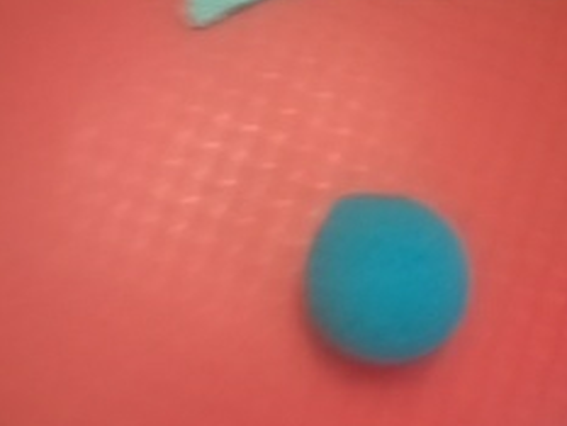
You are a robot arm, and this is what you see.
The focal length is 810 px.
How wide must the gripper open to fit around the blue ball?
3.8 cm.
Depth estimate for the tray, please.
22.3 cm.
Report the point-to-point distance between the tray located at (3, 81) and the blue ball located at (388, 281).
12.2 cm.
